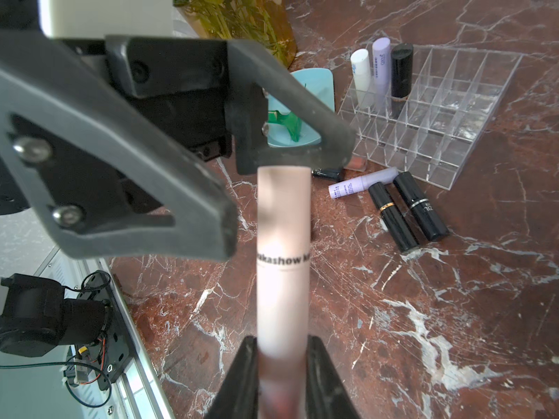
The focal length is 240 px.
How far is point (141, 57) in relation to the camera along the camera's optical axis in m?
0.090

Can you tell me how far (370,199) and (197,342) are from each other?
11.40 inches

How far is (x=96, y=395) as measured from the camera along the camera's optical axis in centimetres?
35.7

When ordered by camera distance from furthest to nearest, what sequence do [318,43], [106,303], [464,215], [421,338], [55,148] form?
[318,43] → [106,303] → [464,215] → [421,338] → [55,148]

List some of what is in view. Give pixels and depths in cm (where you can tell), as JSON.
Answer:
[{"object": "lilac tube", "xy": [380, 68], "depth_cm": 25.2}, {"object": "table", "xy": [496, 308], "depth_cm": 20.5}, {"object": "black tube", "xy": [401, 76], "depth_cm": 24.2}, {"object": "pink tube", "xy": [283, 232], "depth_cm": 7.5}, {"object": "organizer", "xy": [461, 120]}]

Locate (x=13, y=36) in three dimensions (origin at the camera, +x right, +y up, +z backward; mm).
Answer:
(-69, 42, -61)

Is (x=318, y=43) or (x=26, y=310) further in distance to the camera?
(x=318, y=43)

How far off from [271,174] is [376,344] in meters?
0.230

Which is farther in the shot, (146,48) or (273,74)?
(273,74)

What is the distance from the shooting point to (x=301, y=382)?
0.083 metres

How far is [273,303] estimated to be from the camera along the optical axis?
0.252 feet

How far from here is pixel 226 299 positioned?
326 mm

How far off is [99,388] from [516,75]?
0.672 metres

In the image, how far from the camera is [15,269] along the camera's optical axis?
564mm

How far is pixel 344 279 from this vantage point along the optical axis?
10.57 inches

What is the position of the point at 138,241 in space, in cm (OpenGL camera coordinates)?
(-4.3, -0.9, -7.2)

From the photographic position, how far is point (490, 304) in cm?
20.8

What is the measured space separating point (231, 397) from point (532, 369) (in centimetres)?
25.3
